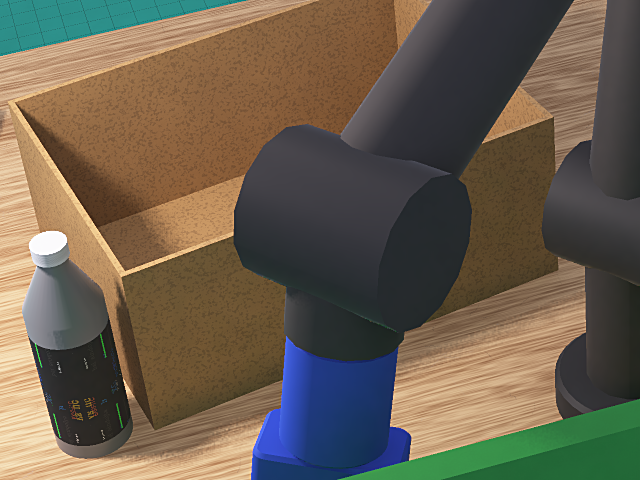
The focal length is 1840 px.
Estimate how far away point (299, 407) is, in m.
1.105
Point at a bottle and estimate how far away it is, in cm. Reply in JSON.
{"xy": [75, 353], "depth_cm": 147.7}
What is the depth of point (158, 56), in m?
1.724
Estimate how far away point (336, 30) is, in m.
1.798
